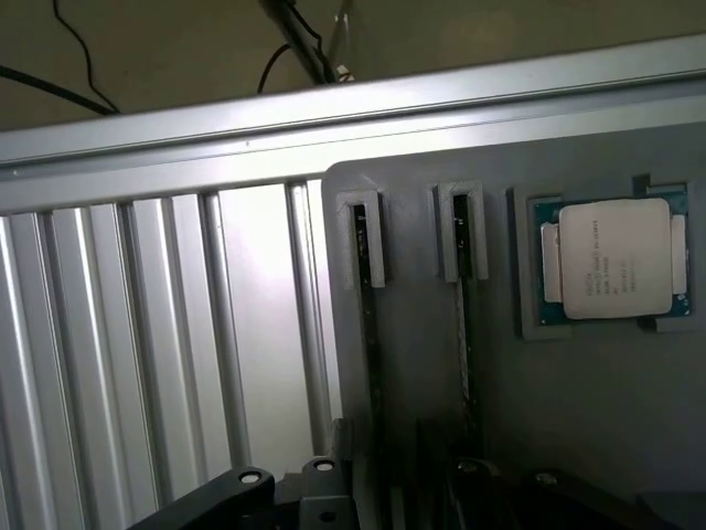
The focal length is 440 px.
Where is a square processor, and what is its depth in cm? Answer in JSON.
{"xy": [613, 254], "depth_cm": 15.3}
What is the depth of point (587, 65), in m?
0.169
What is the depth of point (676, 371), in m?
0.167
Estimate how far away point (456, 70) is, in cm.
17.5
